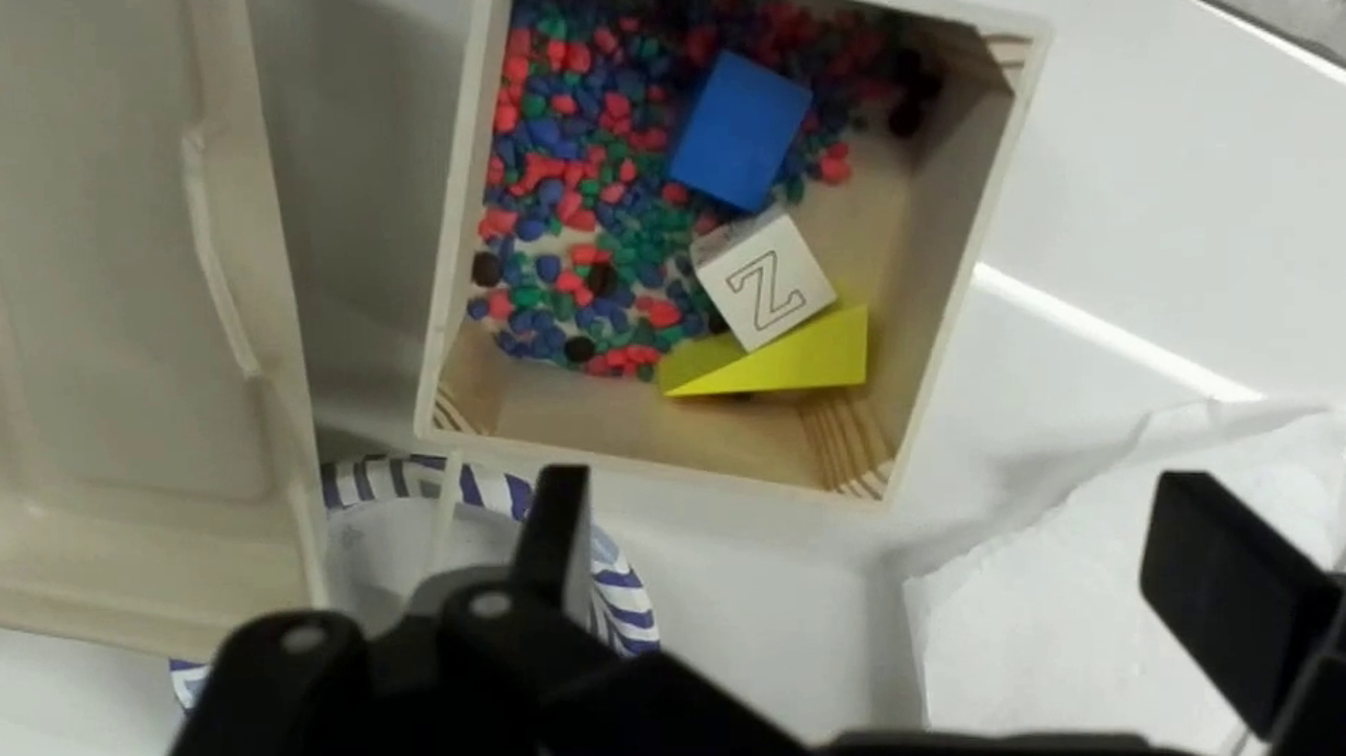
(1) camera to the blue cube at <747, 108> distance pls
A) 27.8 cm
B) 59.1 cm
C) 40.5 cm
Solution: A
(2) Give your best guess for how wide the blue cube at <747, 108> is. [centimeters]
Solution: 3.1 cm
